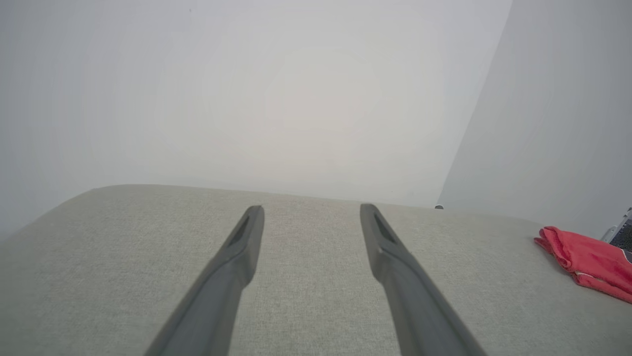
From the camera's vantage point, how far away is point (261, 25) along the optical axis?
1.719 ft

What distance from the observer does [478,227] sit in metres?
0.47

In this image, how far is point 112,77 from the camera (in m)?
0.54

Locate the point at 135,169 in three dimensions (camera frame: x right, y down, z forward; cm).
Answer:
(-47.0, -0.1, 62.6)

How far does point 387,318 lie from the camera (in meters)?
0.26

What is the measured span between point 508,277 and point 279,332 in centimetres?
33.8

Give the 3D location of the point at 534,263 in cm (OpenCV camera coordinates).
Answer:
(36.4, 15.5, 38.6)

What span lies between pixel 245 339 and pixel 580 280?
1.632 feet

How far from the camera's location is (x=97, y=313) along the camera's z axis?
223 millimetres

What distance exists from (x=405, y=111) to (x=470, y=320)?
1.707ft

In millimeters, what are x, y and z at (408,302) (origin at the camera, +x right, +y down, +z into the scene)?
(24, 34, 62)

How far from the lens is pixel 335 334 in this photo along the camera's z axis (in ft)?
0.77

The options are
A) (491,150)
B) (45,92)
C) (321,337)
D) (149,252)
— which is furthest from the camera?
(491,150)

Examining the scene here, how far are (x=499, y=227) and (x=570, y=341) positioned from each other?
263 mm

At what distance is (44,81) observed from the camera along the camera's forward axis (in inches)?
20.26

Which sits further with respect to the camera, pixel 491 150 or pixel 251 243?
pixel 491 150

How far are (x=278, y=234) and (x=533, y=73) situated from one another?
86.2cm

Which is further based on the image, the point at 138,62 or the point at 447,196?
the point at 447,196

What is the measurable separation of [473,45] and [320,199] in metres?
0.57

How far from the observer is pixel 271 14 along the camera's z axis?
20.47 inches

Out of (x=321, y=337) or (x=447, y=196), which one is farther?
(x=447, y=196)

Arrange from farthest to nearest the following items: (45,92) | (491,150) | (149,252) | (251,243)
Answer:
(491,150)
(45,92)
(149,252)
(251,243)

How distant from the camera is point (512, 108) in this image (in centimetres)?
72.5
